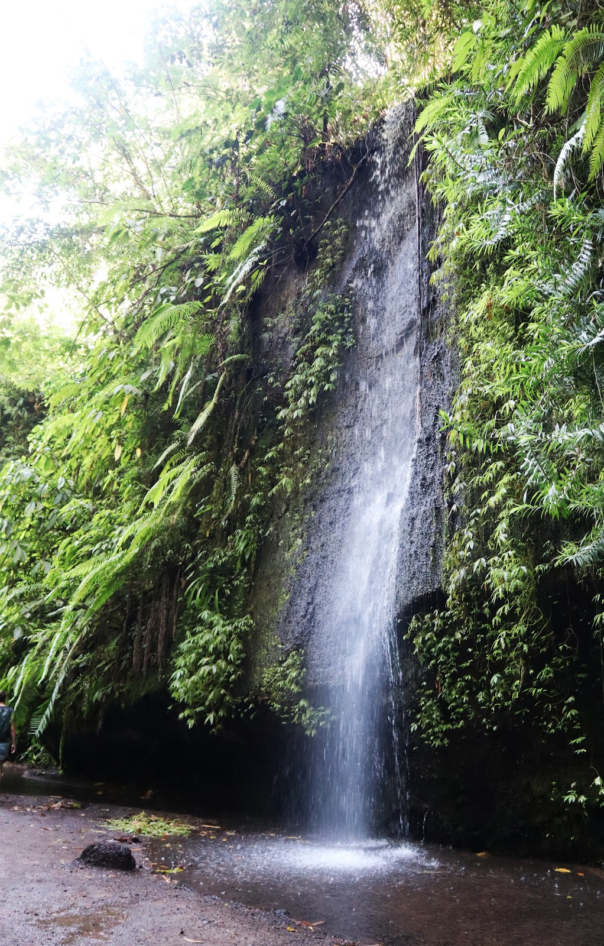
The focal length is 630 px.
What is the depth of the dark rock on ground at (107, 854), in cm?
382.4
